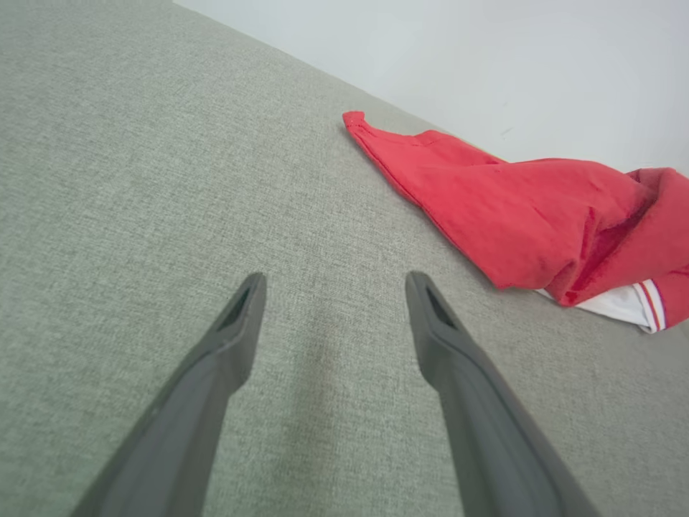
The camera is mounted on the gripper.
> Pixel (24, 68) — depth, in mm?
about 160 mm
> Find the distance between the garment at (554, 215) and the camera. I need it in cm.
about 21 cm
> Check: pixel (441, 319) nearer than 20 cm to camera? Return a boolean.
true
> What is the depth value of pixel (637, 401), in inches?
about 8 in
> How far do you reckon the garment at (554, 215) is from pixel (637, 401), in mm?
about 118 mm
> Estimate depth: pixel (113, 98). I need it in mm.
about 173 mm
